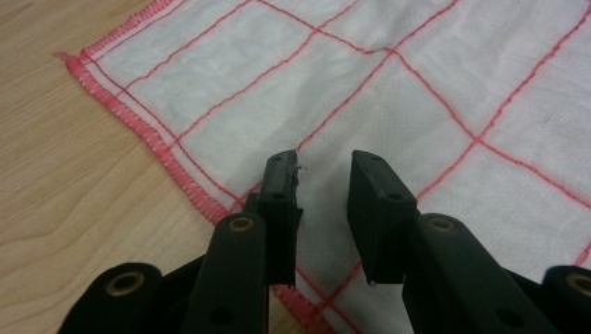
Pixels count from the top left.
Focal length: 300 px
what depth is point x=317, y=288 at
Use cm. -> 10.3 centimeters.
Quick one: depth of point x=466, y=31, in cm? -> 13.7 centimeters.
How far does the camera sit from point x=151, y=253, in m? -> 0.115 meters.
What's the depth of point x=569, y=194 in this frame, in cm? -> 10.3 centimeters.
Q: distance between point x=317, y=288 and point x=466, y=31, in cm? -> 13.0 centimeters.
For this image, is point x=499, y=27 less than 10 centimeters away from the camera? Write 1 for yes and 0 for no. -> 0
